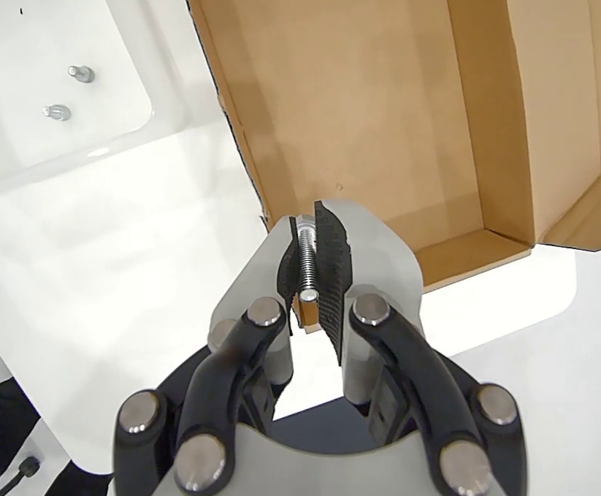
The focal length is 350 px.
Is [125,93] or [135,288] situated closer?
[125,93]

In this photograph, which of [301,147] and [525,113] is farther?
[301,147]

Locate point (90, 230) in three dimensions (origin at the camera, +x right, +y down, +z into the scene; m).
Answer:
(-0.181, -0.015, 0.321)

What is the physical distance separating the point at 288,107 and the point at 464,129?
0.165 metres

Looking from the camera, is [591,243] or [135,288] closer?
[591,243]

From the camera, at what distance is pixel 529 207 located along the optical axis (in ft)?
0.899

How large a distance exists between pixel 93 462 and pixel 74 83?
0.382 meters

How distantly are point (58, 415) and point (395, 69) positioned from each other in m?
0.465

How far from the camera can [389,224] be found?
0.333 metres

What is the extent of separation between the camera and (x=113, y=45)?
0.274m

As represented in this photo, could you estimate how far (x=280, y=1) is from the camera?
269 mm

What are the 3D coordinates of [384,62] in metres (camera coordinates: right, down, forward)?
(0.070, -0.160, 0.287)

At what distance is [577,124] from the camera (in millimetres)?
317

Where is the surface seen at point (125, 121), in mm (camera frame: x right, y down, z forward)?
(-142, -102, 293)

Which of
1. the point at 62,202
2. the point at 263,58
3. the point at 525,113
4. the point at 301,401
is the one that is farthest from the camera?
the point at 301,401

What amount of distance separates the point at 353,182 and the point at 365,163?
0.021 m

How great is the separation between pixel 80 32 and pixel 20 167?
4.72 inches

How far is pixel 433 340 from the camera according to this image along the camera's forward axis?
1.257 ft

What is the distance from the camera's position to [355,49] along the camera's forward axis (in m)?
0.283

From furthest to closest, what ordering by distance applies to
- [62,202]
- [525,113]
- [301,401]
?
1. [301,401]
2. [62,202]
3. [525,113]

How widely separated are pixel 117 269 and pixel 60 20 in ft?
0.667

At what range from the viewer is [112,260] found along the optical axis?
13.04 inches

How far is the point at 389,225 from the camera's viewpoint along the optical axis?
0.333 meters
